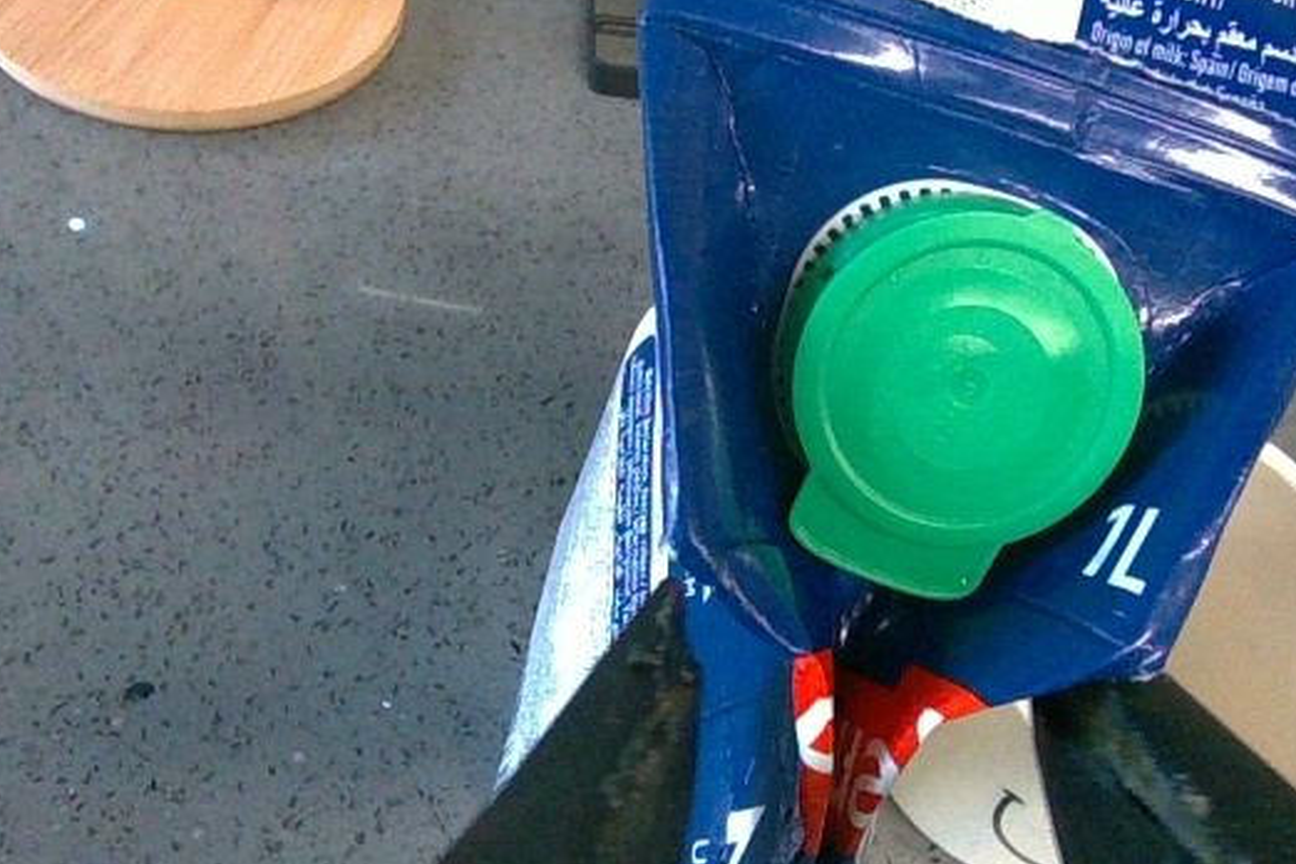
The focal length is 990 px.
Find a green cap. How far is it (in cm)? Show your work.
Position in the image: (964, 388)
Opposite edges: (951, 197), (977, 586)
Apparent size = √((977 - 951)² + (586 - 197)²) = 390 px
Physical size ≈ 3.2 cm
Depth = focal length · physical size / apparent size = 990 · 3.2 / 390 = 8.1 cm
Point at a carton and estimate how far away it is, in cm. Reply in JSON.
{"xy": [954, 167], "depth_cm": 8.2}
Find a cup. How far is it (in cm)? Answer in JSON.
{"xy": [1292, 641], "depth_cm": 21.6}
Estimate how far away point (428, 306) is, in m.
0.294
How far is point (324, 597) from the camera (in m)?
0.241
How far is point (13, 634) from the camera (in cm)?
22.0
